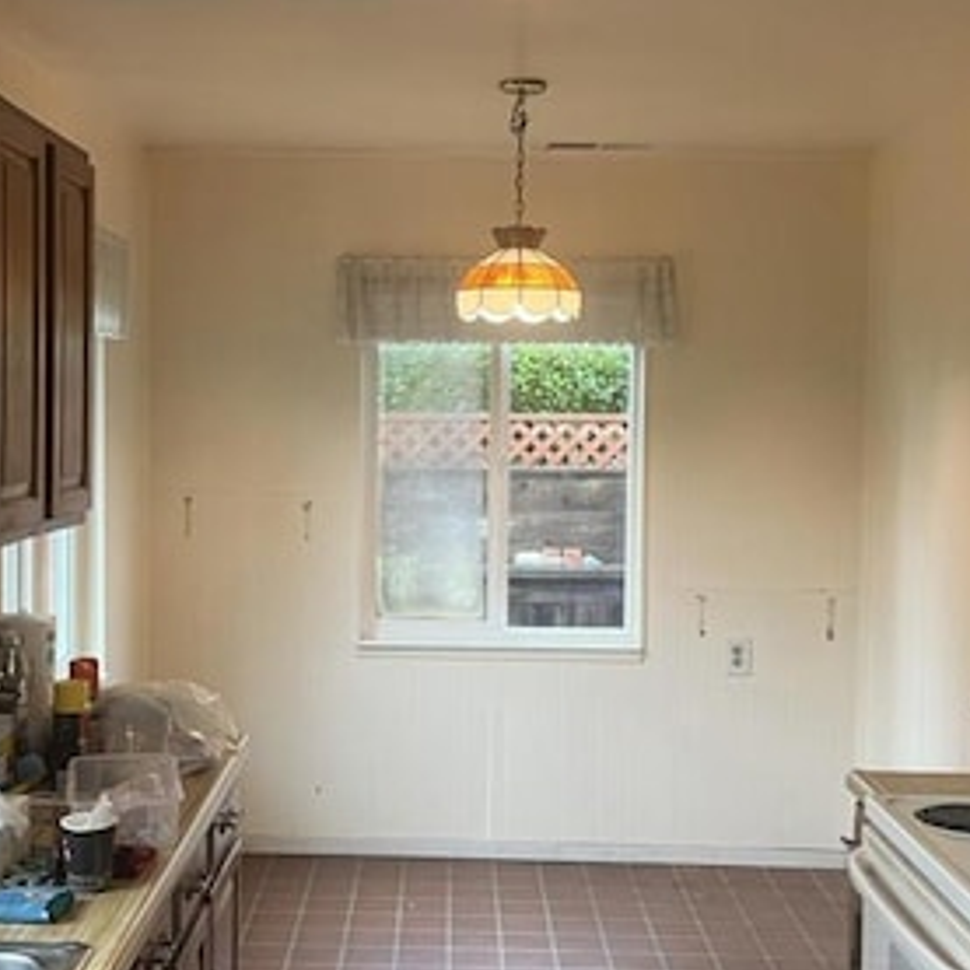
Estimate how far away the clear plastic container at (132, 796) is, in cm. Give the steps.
Edges: (65, 798), (184, 798)
Actual size ≈ 20.2 cm
Size in the image = 184 - 65 = 119 px
Focal length ≈ 1590 px
Depth = focal length * actual size / size in the image = 1590 * 20.2 / 119 = 269.9 cm
